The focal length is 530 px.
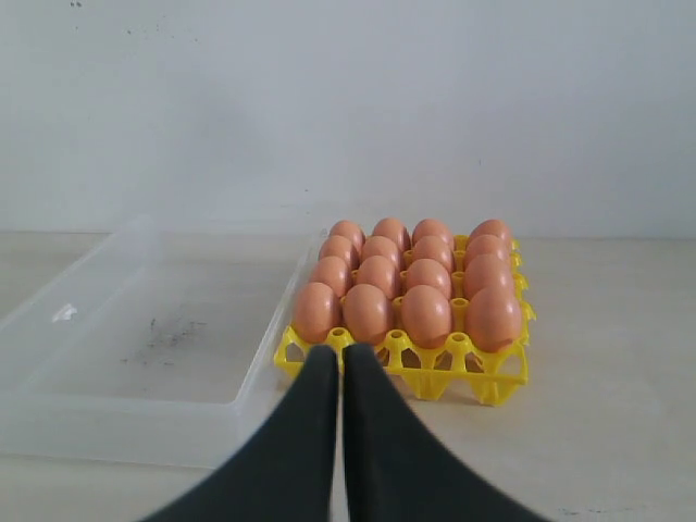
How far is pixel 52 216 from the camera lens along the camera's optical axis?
2.727 feet

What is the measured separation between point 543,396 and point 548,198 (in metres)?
0.303

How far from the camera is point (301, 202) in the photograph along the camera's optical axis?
28.49 inches

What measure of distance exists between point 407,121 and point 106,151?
42.8 cm

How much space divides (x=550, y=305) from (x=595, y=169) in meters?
0.191

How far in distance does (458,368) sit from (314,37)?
41.9 centimetres

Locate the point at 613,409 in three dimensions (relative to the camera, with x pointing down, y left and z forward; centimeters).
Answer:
(12.4, -19.5, 39.4)

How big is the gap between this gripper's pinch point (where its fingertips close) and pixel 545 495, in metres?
0.283

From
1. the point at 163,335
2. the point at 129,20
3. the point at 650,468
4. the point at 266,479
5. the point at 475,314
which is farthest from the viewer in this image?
the point at 129,20

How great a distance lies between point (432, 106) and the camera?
629 mm

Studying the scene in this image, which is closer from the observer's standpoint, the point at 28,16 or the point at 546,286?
the point at 546,286

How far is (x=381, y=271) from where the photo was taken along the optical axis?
18.72 inches

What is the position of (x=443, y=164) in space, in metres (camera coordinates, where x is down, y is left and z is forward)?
(-0.091, -0.119, 0.657)

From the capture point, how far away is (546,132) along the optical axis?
2.015 ft

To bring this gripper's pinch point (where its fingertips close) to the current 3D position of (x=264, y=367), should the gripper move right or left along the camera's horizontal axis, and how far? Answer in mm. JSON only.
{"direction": "left", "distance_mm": 61}

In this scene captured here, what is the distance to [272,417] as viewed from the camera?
8.5 cm

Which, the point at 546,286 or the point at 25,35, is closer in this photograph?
the point at 546,286

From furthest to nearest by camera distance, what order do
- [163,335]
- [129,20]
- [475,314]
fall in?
[129,20] > [163,335] > [475,314]

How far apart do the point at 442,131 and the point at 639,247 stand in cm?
26.5

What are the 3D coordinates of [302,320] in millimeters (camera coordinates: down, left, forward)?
(68, 36, 444)

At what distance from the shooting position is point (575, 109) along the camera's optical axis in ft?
1.957

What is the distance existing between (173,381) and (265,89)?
371 mm

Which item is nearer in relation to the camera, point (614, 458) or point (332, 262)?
point (614, 458)

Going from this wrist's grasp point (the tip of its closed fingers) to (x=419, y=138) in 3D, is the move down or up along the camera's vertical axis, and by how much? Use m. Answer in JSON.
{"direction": "up", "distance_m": 0.153}

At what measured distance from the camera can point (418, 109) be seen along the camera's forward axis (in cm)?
63.5

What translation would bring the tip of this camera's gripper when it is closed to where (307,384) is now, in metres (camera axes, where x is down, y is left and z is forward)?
(-0.006, 0.006, -0.025)

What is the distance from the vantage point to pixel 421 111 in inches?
24.99
